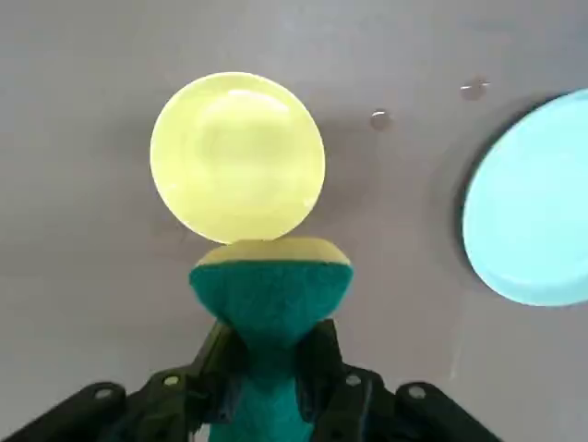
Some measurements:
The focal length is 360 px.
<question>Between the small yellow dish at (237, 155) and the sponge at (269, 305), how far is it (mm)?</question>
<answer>179</answer>
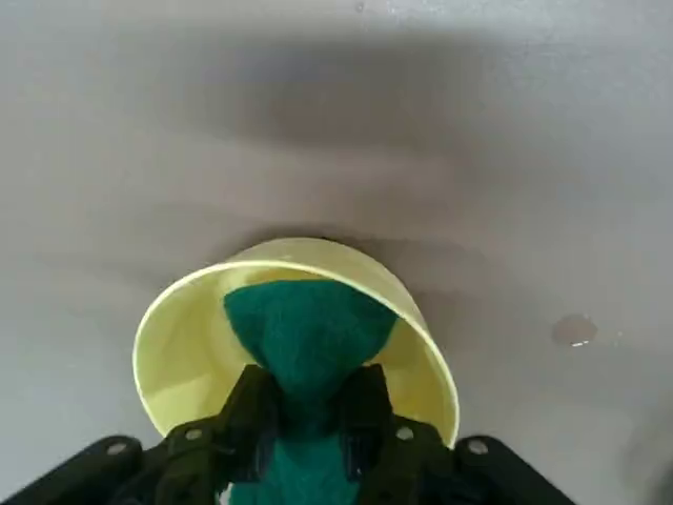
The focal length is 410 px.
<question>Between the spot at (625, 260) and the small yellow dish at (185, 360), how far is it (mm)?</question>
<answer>178</answer>
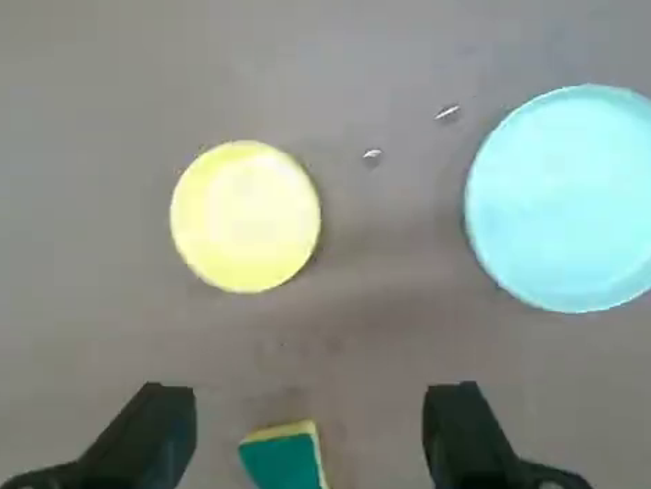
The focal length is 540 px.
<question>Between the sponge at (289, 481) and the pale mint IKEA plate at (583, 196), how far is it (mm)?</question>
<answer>352</answer>
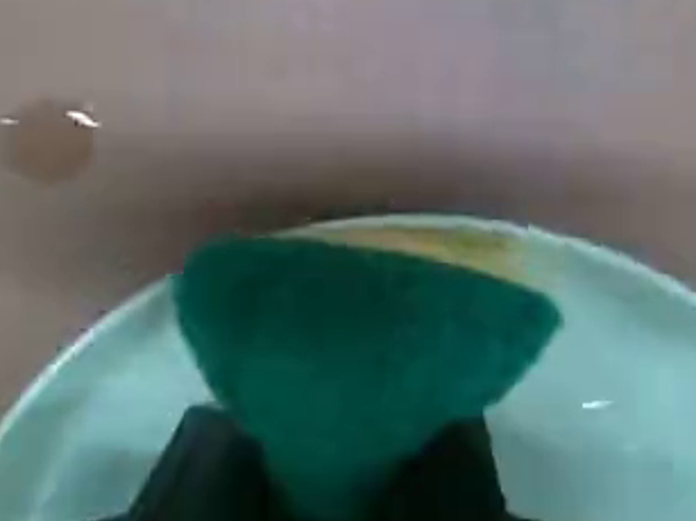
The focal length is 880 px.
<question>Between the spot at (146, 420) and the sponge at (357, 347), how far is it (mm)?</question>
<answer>65</answer>
